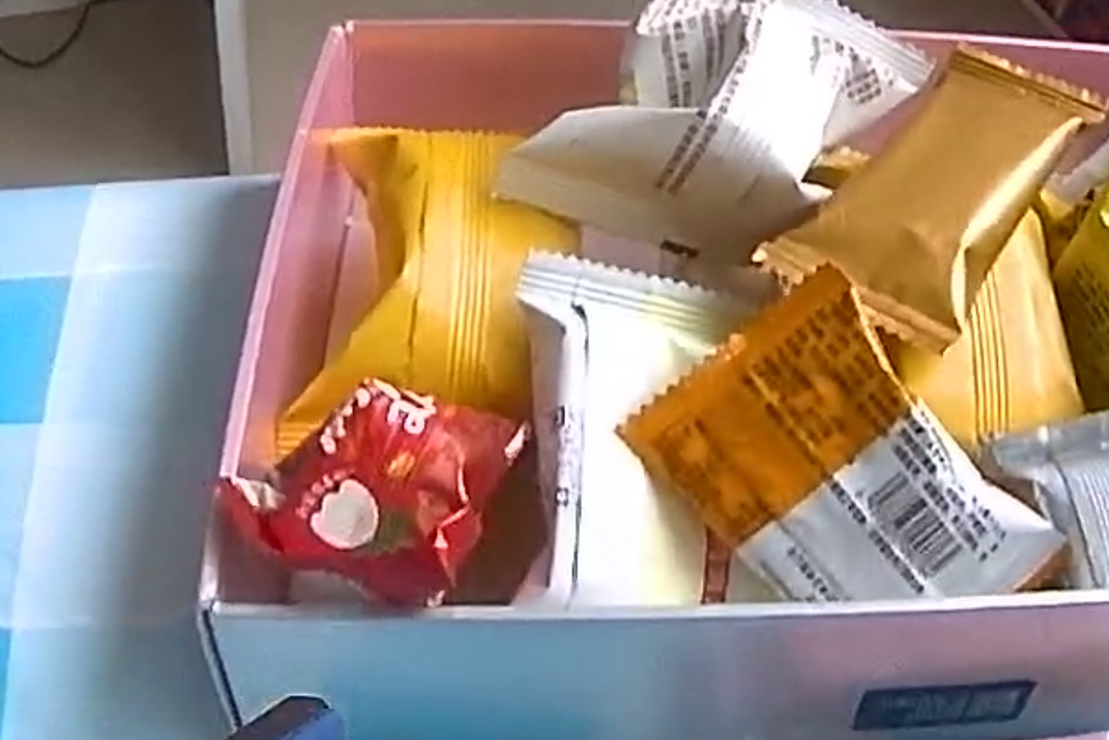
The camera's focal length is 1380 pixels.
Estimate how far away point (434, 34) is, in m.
0.349
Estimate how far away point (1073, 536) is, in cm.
25.3
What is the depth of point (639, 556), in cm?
24.6
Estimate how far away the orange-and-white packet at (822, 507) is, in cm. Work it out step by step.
Actual size ≈ 4.3 cm
Edges: (750, 569), (932, 416)
Size in pixels = √((932 - 750)² + (569 - 416)²) = 238 px
Distance from the camera = focal length · actual size / size in pixels = 1380 · 4.3 / 238 = 24.9 cm
